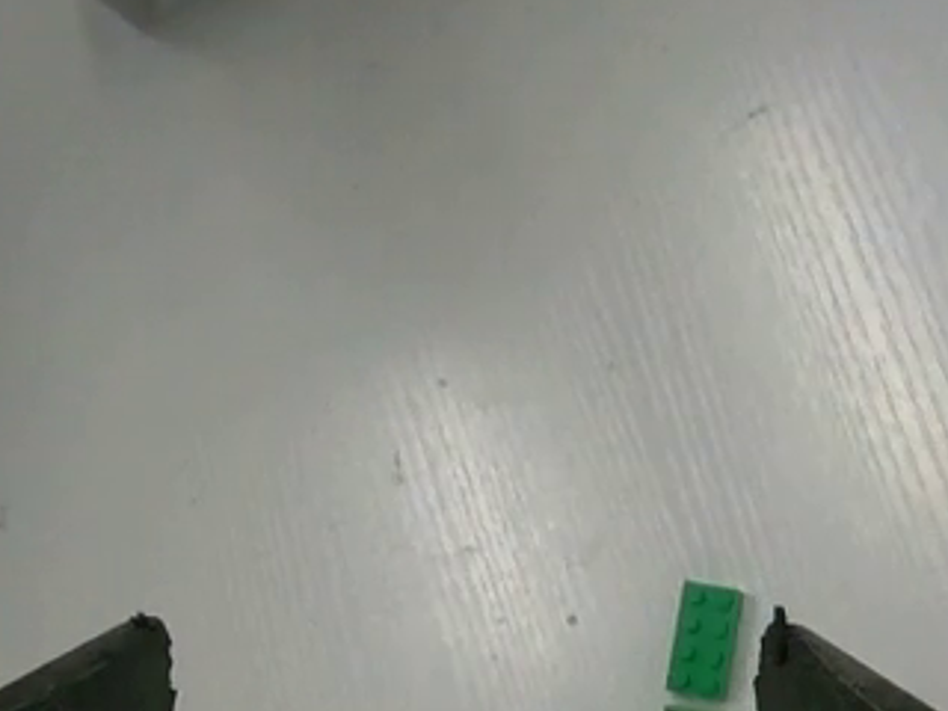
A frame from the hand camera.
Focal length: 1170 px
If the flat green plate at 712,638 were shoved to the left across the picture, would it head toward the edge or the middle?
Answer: the middle
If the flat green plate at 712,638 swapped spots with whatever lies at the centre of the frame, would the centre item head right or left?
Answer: right
